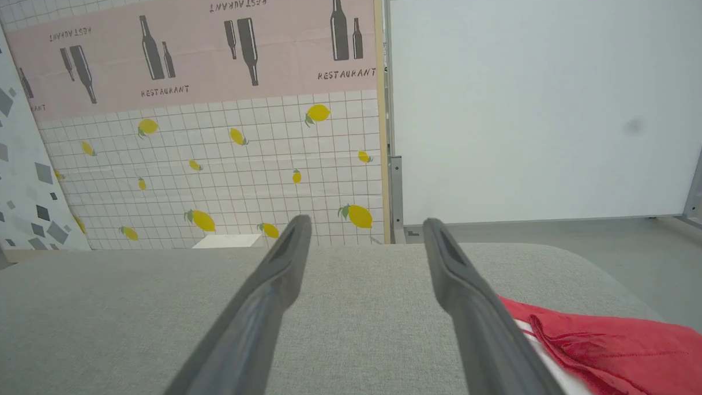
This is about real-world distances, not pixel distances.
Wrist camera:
Going straight from the point at <614, 303> to the point at <521, 216> covers 92.0 centimetres.
The nearer to the camera, of the point at <521, 216> and the point at <659, 307>, is the point at <659, 307>.
Relative to the camera, the point at <323, 131> sits at a depth of 92.9 centimetres.
The point at <281, 204> appears at a camera distance of 104.0 centimetres.
